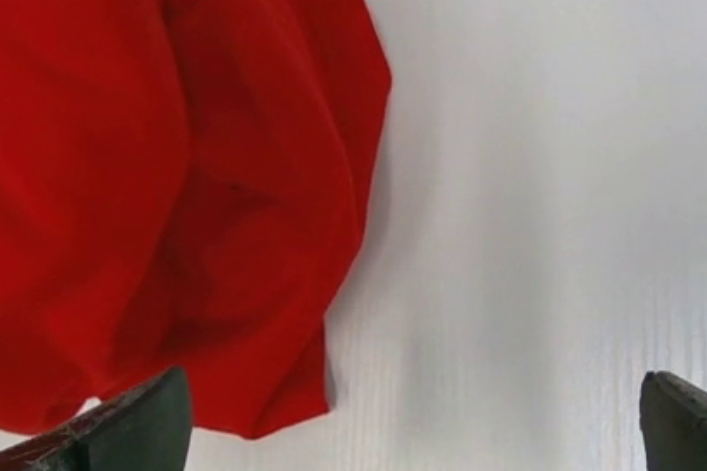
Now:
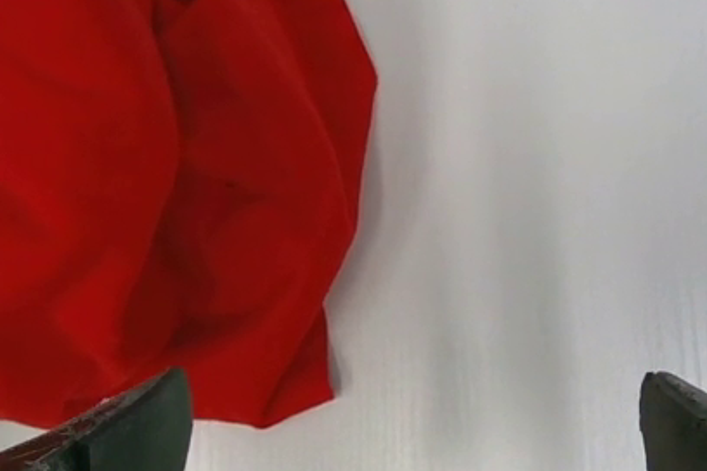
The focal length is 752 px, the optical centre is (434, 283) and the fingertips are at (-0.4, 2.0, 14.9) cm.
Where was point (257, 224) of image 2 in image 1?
[263, 229]
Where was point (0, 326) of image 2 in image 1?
out of view
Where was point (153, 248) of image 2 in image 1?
[155, 254]
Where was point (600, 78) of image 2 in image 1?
[615, 91]
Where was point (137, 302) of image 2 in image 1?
[132, 307]
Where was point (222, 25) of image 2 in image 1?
[238, 17]
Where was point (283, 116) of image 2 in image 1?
[298, 119]
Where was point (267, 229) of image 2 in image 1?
[273, 235]
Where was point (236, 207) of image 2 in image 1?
[242, 211]
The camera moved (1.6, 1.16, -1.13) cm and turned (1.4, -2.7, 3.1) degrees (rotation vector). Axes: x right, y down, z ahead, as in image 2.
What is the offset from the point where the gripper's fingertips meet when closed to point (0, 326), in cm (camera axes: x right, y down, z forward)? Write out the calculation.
Match in image 1: out of view, so can't triangulate
Estimated depth ~ 22.7 cm
Right of the camera = (x - centre x) * depth / focal length = (0 - 434) * 22.7 / 752 = -13.1 cm
Down from the camera = (y - centre y) * depth / focal length = (326 - 283) * 22.7 / 752 = 1.3 cm
From the fingertips = (right, down, depth) - fingertips = (-13.1, 1.3, 22.7) - (-0.4, 2.0, 14.9) = (-12.7, -0.7, 7.8) cm
Would the fingertips close on that exact spot? no
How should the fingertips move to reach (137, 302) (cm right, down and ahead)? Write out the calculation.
Match in image 1: (132, 307)
Lens distortion: small
Without the rotation = (132, 307) rotated by (-1.4, 2.7, -3.1) degrees = (174, 340)
Disparity in y = 340 - 302 = 38 px
Pixels from centre = 340 - 283 = 57 px
Depth = (focal length * move down - pixels from centre * move ahead) / disparity = (752 * 1.16 - 57 * (-1.13)) / 38 = (872.32 - (-64.41)) / 38 = 936.73 / 38 = 24.7 cm
Right of the camera = (x - centre x) * depth / focal length = (137 - 434) * 24.7 / 752 = -9.8 cm
Down from the camera = (y - centre y) * depth / focal length = (302 - 283) * 24.7 / 752 = 0.6 cm
From the fingertips = (right, down, depth) - fingertips = (-9.8, 0.6, 24.7) - (-0.4, 2.0, 14.9) = (-9.4, -1.4, 9.8) cm
Would the fingertips close on that exact spot? no
